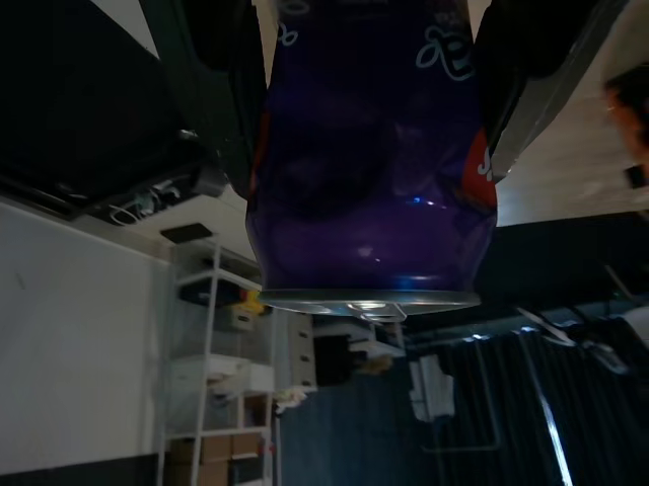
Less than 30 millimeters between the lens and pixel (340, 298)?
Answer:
no
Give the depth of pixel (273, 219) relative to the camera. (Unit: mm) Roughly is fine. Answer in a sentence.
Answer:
Pixel (273, 219) sits 69 millimeters from the camera.
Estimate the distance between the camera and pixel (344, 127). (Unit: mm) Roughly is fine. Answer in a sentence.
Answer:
The picture puts pixel (344, 127) at a depth of 68 millimeters.
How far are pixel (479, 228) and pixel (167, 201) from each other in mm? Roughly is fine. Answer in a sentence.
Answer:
Pixel (167, 201) lies at a distance from pixel (479, 228) of about 1394 millimeters.
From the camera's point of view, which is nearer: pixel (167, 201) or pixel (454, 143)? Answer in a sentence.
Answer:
Checking pixel (167, 201) against pixel (454, 143), the one with less depth is pixel (454, 143).
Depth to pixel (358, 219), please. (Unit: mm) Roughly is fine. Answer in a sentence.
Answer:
Pixel (358, 219) has a depth from the camera of 63 millimeters.
